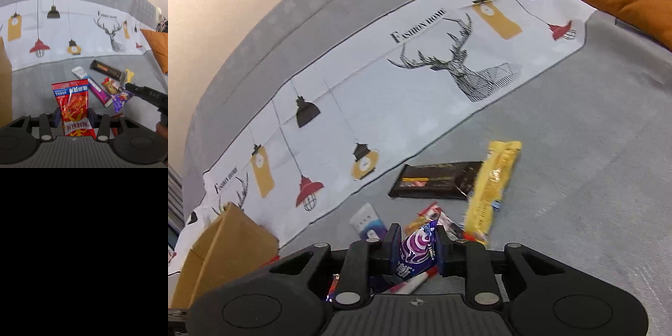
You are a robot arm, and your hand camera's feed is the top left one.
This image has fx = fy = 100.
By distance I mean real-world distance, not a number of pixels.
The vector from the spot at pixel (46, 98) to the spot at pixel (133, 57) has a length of 0.469 m.
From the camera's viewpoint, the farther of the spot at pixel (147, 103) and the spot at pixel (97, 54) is the spot at pixel (97, 54).
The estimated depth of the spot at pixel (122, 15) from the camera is 0.457 m.
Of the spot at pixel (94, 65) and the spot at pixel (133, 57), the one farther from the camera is the spot at pixel (133, 57).
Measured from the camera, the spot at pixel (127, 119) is 0.085 m away.
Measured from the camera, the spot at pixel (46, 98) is 0.237 m away.
